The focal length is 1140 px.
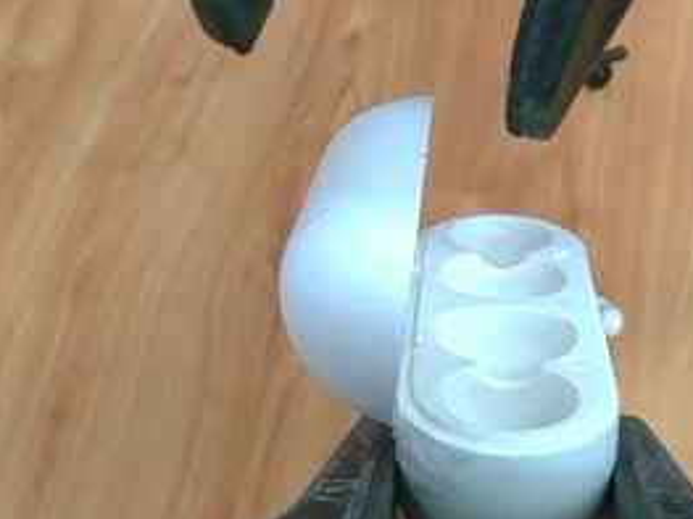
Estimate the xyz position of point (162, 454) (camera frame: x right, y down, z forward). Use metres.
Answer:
(-0.071, 0.078, 0.465)

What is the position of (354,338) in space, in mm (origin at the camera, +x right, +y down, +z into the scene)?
(1, 8, 122)

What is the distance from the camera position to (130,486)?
18.05 inches

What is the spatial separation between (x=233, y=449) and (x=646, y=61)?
0.273 meters

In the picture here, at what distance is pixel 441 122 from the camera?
540mm

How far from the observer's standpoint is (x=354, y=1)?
0.585 metres

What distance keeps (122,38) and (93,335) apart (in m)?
0.164

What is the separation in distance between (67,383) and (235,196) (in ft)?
0.362

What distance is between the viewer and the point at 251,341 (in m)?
0.487

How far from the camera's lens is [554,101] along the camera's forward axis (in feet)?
0.463

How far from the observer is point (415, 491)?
11.9 centimetres

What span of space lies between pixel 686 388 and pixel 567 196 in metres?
0.107

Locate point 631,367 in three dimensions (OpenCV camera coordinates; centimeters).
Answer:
(11.9, 4.5, 46.6)

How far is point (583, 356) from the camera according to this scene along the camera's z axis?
0.397 feet

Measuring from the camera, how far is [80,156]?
1.788ft

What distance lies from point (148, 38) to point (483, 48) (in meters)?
0.163

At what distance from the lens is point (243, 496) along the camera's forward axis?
0.452 meters
